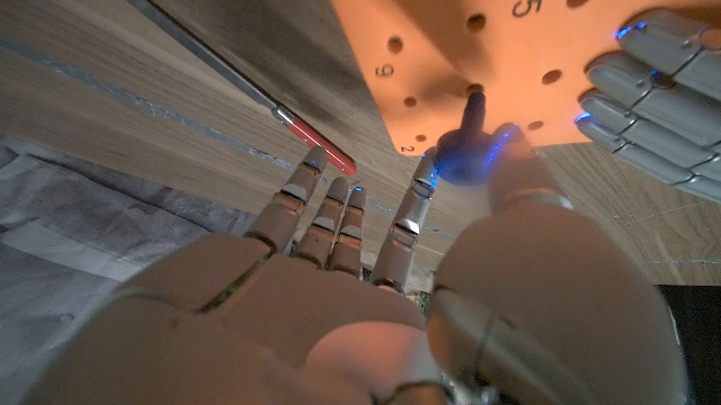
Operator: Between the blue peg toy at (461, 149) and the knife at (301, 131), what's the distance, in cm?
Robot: approximately 14.7 cm
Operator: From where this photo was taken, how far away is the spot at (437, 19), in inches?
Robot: approximately 4.5 in
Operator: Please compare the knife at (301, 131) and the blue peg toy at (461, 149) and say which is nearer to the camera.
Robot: the blue peg toy
